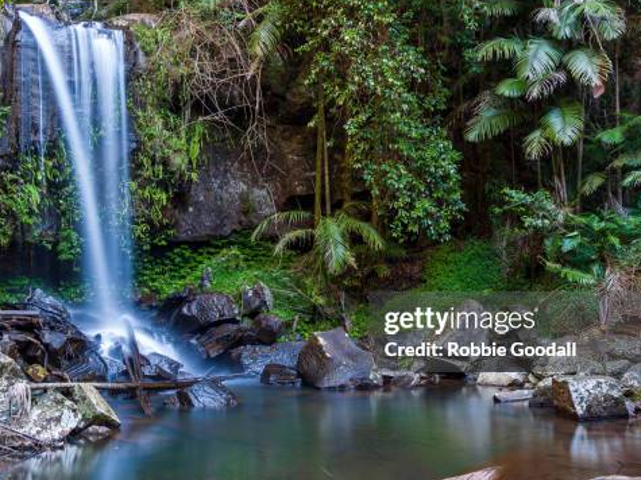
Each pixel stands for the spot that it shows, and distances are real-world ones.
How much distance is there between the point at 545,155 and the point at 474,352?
4251 mm

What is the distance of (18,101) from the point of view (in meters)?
11.4

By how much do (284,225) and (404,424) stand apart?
6.58 m

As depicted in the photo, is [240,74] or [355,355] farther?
[240,74]

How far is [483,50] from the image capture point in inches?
462

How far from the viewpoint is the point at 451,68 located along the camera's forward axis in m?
13.6

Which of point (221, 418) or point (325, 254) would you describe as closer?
point (221, 418)

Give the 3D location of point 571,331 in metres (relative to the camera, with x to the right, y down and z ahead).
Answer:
(3.48, 1.26, 10.27)

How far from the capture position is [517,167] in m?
13.7

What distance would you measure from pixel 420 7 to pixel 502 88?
2.30 m

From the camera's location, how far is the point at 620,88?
13503 millimetres

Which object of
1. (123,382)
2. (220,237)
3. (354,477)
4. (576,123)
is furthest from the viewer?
(220,237)

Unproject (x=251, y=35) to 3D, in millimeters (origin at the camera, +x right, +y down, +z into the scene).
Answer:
(-1165, -3457, 12325)

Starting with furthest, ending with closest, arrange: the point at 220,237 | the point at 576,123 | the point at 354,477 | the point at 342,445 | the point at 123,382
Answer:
1. the point at 220,237
2. the point at 576,123
3. the point at 123,382
4. the point at 342,445
5. the point at 354,477

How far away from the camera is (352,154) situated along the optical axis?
12.2m

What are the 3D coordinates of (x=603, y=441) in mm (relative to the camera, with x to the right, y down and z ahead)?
(2635, 1878, 6900)

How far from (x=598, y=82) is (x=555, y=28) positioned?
112cm

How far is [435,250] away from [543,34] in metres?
4.09

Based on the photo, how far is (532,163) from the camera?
1344 centimetres

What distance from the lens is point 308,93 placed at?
1338 centimetres

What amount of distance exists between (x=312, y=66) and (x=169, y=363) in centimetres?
530

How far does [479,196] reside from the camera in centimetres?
1367
